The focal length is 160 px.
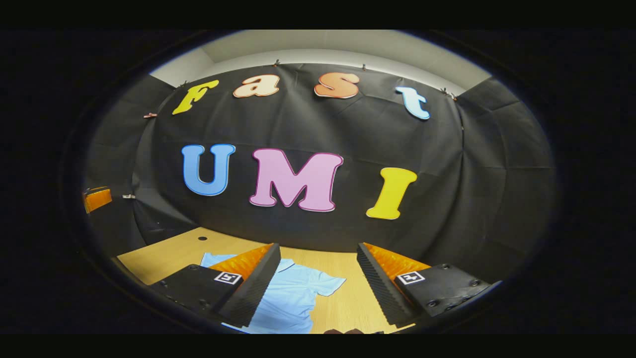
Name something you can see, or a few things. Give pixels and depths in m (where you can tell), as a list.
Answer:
- light blue shirt (292, 298): 0.416 m
- wooden table (164, 256)

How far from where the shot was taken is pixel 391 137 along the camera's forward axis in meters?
0.54

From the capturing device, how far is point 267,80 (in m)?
0.56

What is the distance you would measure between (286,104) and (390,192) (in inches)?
22.57

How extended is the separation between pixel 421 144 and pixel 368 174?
0.878 feet

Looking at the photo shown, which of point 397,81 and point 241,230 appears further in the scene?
point 241,230

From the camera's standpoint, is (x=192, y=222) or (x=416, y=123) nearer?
(x=416, y=123)

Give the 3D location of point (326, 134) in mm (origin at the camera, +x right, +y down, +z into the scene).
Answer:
(28, -201, 554)

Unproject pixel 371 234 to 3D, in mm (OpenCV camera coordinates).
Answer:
(241, 270, 664)

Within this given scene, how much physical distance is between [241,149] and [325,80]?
0.49 meters

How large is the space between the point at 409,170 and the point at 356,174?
22.5cm

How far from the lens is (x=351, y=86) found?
52.2cm

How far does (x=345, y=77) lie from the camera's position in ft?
1.73

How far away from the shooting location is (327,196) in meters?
0.62

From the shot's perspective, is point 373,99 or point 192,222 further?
point 192,222

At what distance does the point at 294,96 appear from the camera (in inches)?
21.42

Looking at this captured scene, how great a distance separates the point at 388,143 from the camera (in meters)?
0.54

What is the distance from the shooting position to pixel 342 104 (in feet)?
1.73
